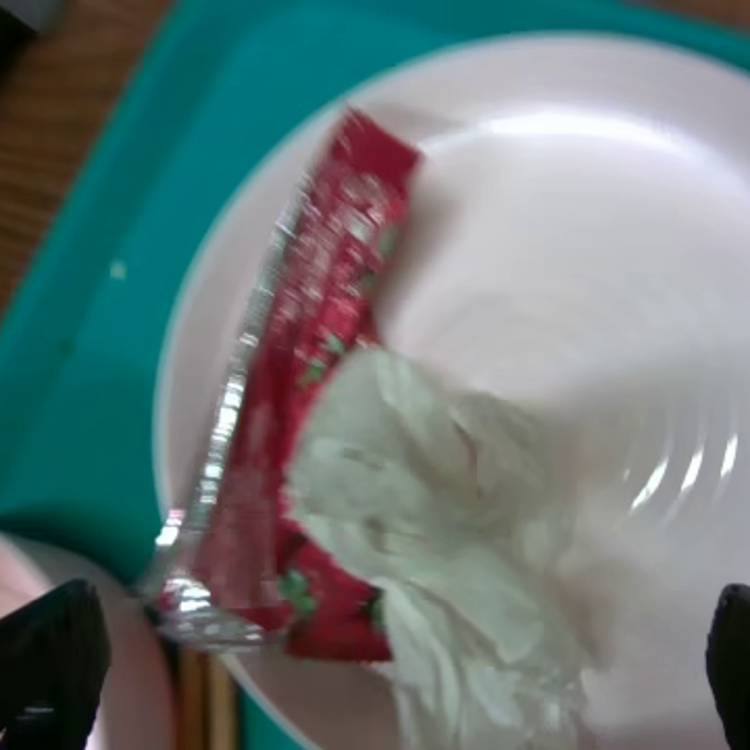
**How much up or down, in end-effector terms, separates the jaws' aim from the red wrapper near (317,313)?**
Up: 1.5 centimeters.

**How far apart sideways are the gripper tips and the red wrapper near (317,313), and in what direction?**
Left: 2.2 centimeters.

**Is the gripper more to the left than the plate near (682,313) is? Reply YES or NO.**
YES.

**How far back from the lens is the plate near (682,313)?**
About 16.9 centimeters.

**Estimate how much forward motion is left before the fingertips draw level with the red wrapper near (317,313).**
About 8.6 centimeters.

